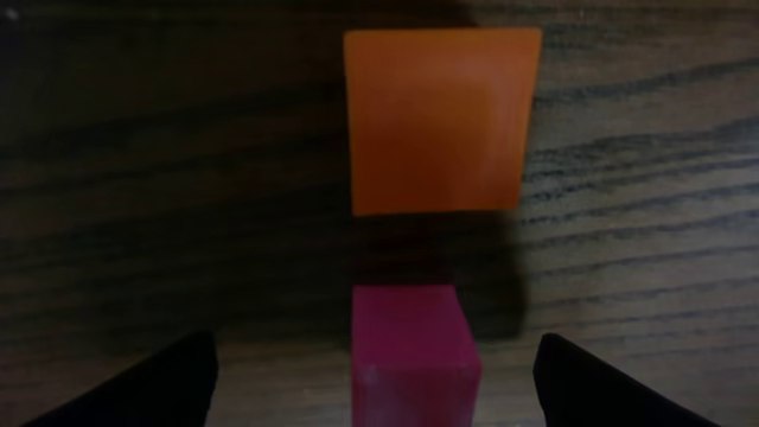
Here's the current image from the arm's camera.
### How big is the sideways gap from the hand to the pink cube, and which way in m?
Around 0.010 m to the right.

